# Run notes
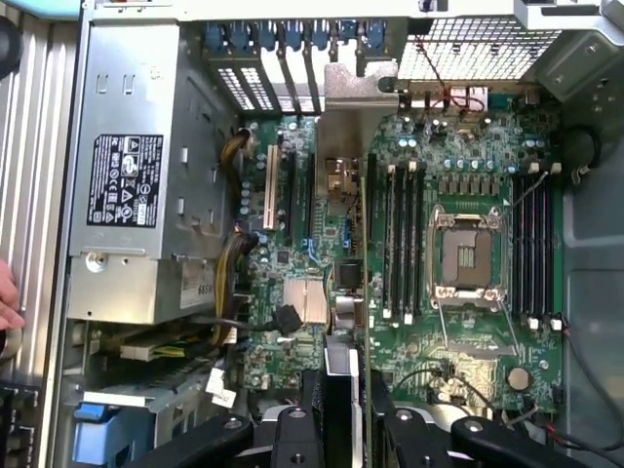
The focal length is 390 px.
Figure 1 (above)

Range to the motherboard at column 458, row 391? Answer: Looks like 36.8 centimeters.
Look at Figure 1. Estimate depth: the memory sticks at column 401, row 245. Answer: It's 38.3 centimeters away.
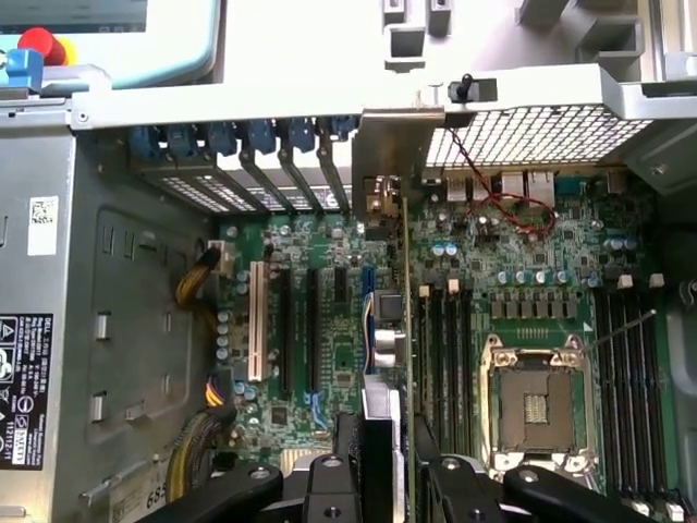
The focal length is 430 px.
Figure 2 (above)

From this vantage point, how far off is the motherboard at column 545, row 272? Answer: It's 30.6 centimeters away.
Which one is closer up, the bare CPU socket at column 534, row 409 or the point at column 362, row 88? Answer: The point at column 362, row 88 sits closer.
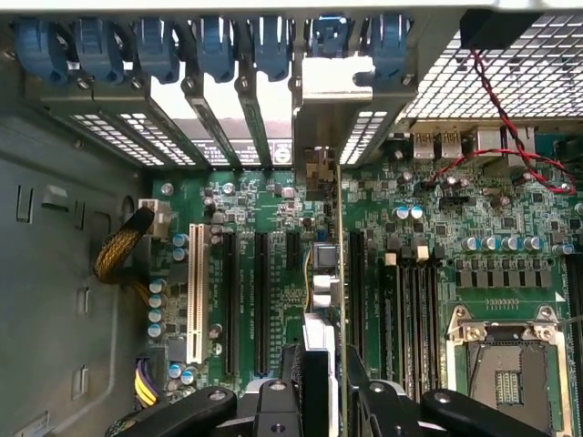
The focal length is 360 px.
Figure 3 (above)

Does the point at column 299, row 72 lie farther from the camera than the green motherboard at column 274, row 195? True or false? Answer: False
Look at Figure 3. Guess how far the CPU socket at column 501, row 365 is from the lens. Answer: The depth is 22.7 centimeters.
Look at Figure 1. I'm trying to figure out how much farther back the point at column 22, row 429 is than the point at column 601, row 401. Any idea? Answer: Around 9.8 centimeters deeper.
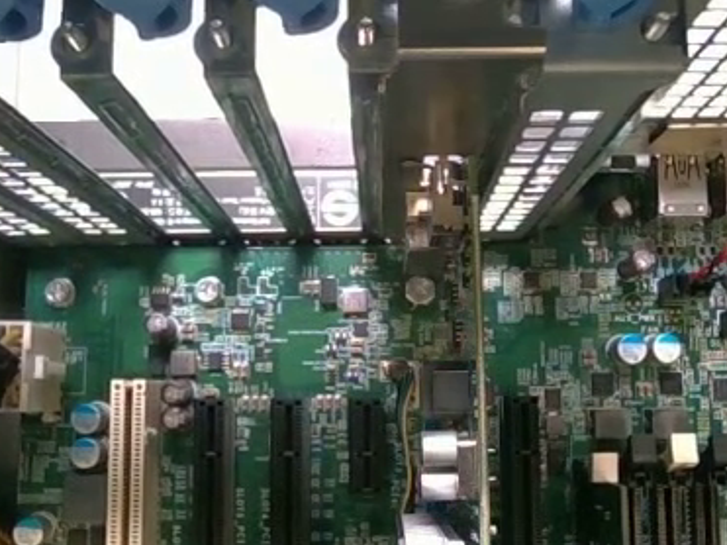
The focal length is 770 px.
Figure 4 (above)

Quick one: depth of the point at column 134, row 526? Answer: It's 19.3 centimeters away.
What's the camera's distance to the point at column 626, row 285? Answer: It's roughly 21.4 centimeters from the lens.
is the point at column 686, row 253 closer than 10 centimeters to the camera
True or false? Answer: False
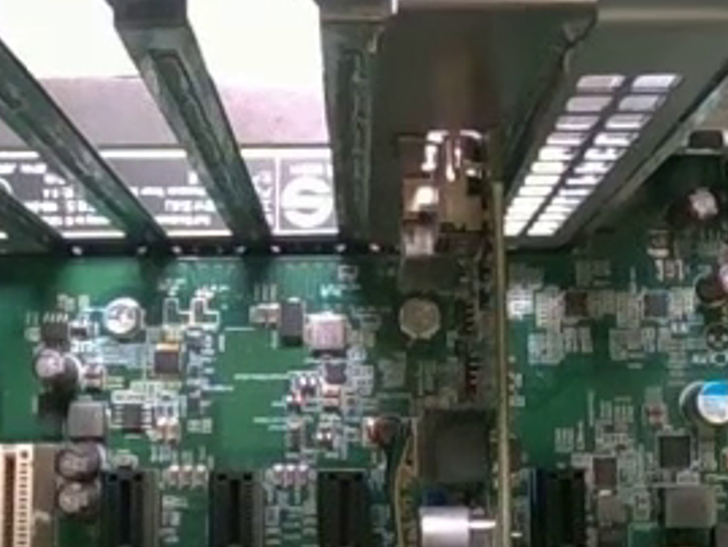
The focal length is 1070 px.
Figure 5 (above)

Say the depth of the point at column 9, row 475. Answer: Close to 19.3 centimeters.
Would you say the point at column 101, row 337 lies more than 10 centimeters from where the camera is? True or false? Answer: True
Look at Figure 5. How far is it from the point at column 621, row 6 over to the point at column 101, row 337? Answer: I get 13.6 centimeters.
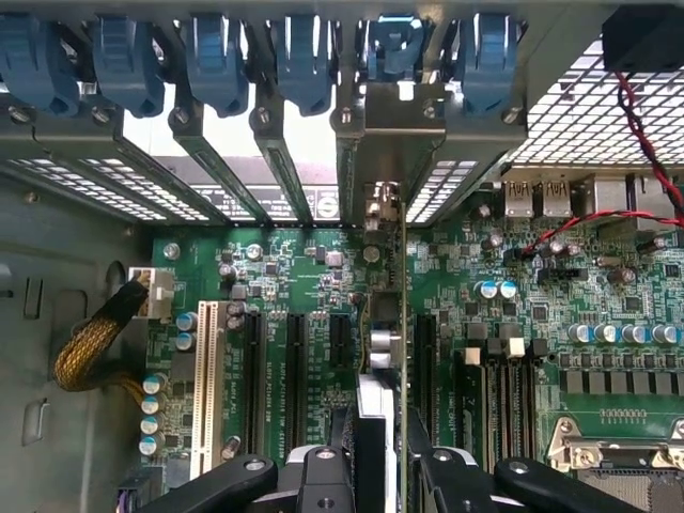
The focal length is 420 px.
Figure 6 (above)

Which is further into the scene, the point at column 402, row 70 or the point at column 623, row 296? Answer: The point at column 623, row 296, by depth.
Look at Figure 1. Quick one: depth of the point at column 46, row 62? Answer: Roughly 44.9 centimeters.
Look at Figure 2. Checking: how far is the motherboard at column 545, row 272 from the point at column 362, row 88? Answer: Close to 20.4 centimeters.
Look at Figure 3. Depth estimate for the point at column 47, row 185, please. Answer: Somewhere near 15.1 centimeters.
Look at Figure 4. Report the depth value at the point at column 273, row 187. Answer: 16.9 centimeters.
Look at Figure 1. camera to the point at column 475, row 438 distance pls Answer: Close to 9.4 centimeters.
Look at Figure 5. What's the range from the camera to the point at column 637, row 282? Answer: 21.3 centimeters.
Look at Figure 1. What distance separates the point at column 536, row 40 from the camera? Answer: 28.7 centimeters, roughly.
